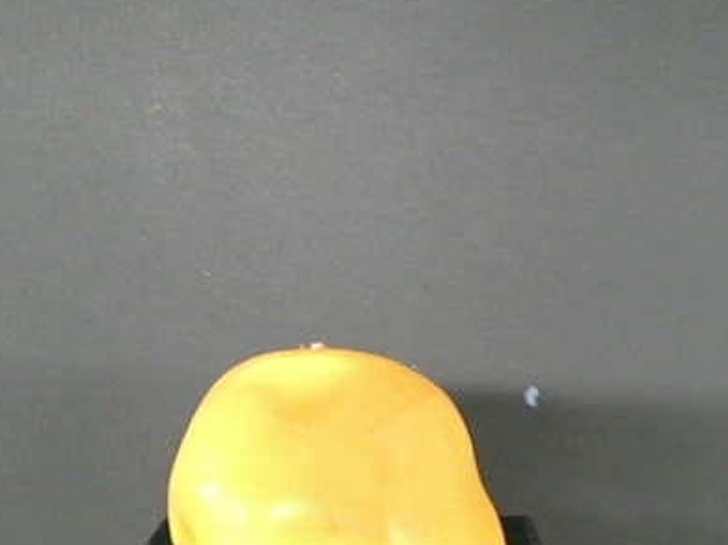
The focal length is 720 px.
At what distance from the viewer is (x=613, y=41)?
10.14 inches

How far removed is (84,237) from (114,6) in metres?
0.084

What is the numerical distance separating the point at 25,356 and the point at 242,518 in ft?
0.584

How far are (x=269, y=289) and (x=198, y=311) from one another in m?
0.027

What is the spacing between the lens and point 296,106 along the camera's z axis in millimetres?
265

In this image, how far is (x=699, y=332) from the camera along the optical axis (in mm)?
256

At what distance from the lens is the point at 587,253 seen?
0.259 metres

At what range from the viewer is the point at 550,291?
25.9cm

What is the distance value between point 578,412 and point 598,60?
0.127 m

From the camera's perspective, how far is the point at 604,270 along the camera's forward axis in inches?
10.16

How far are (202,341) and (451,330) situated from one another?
0.301 feet

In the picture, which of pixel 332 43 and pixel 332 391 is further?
pixel 332 43

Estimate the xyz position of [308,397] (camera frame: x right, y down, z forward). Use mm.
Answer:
(-11, 25, 145)

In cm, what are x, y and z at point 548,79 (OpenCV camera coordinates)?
(6.6, -6.9, 25.9)

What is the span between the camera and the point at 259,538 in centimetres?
12.6

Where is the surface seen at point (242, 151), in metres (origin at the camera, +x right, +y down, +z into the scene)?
(-0.044, -0.044, 0.266)

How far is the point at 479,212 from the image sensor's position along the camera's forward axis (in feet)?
0.856

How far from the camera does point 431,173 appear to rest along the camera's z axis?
0.262 meters

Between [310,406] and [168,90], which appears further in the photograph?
[168,90]

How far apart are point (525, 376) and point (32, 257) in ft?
0.613

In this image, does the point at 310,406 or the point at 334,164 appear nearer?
the point at 310,406
